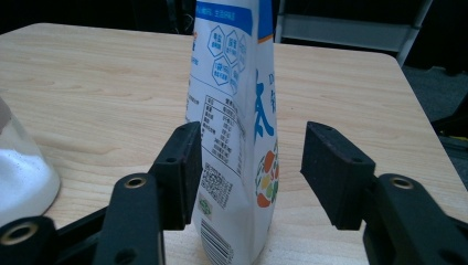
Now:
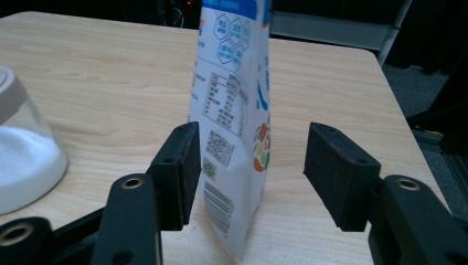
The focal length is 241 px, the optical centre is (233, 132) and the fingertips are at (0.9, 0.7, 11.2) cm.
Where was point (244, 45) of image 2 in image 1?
[240, 65]
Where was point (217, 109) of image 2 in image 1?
[213, 139]
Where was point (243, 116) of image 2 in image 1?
[241, 151]
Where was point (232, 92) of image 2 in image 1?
[229, 119]
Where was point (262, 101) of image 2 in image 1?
[266, 126]
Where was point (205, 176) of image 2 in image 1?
[201, 213]
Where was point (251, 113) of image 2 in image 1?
[249, 147]
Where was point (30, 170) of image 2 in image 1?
[15, 198]
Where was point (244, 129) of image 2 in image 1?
[243, 166]
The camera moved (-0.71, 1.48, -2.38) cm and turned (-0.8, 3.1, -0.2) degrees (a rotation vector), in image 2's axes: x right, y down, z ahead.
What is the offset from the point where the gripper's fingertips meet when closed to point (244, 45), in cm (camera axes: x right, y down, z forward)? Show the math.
In image 1: (240, 65)
Lens distortion: small
Corrected for the turn = (240, 65) rotated by (0.8, -3.1, 0.2) degrees = (227, 61)
Disparity in x = 227 - 244 = -17 px
Pixels from centre = 227 - 233 = -6 px
Depth = (focal length × move right - pixels from centre × move ahead) / disparity = (241 × (-0.71) - (-6) × (-2.38)) / (-17) = (-171.11 - 14.28) / (-17) = -185.39 / (-17) = 10.9 cm
Right of the camera = (x - centre x) × depth / focal length = (244 - 233) × 10.9 / 241 = 0.5 cm
Down from the camera = (y - centre y) × depth / focal length = (45 - 132) × 10.9 / 241 = -3.9 cm
From the fingertips = (right, down, depth) - fingertips = (0.5, -3.9, 10.9) - (0.9, 0.7, 11.2) = (-0.4, -4.6, -0.3) cm
Between the fingers? no
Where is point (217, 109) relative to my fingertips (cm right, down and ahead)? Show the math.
In image 1: (213, 139)
Lens distortion: small
Corrected for the turn = (213, 139) rotated by (0.8, -3.1, 0.2) degrees = (200, 136)
Disparity in y = 136 - 109 = 27 px
Pixels from centre = 136 - 132 = 4 px
Depth = (focal length × move down - pixels from centre × move ahead) / disparity = (241 × 1.48 - 4 × (-2.38)) / 27 = (356.68 - (-9.52)) / 27 = 366.2 / 27 = 13.6 cm
Right of the camera = (x - centre x) × depth / focal length = (217 - 233) × 13.6 / 241 = -0.9 cm
Down from the camera = (y - centre y) × depth / focal length = (109 - 132) × 13.6 / 241 = -1.3 cm
From the fingertips = (right, down, depth) - fingertips = (-0.9, -1.3, 13.6) - (0.9, 0.7, 11.2) = (-1.8, -2.0, 2.4) cm
Between the fingers? no
